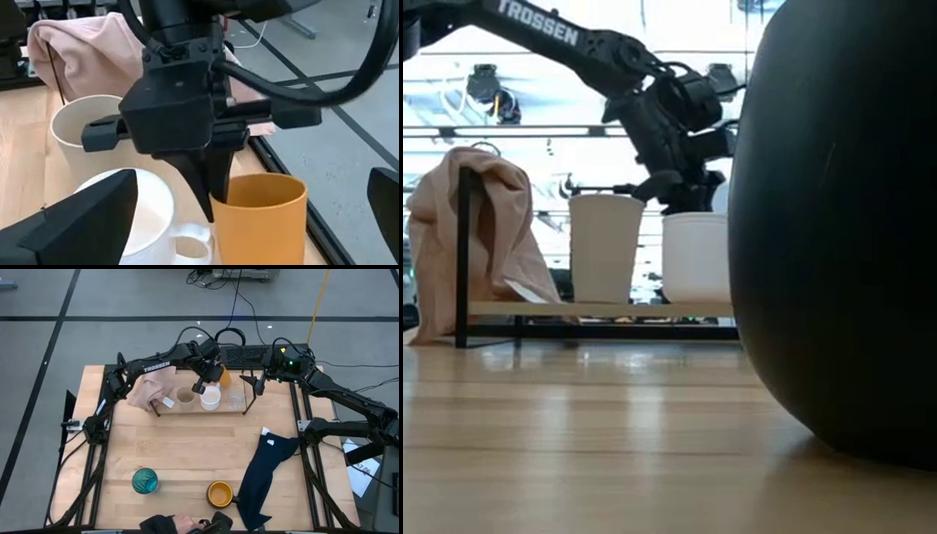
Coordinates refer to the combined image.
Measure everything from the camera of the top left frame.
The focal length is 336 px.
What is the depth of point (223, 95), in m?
0.215
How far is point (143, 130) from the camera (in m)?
0.194
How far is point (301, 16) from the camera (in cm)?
327.5
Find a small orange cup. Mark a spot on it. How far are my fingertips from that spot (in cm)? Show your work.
Where the fingertips would meet: at (251, 181), depth ≈ 10.9 cm
Small orange cup: at (261, 225), depth ≈ 23.9 cm
Ahead = object depth - fingertip depth = 23.9 - 10.9 = 13.0 cm
Right of the fingertips ≈ 2.0 cm
Down from the fingertips ≈ 5.4 cm
Total distance = sqrt(ahead^2 + right^2 + down^2) = sqrt(13.0^2 + 2.0^2 + 5.4^2) = 14.2 cm
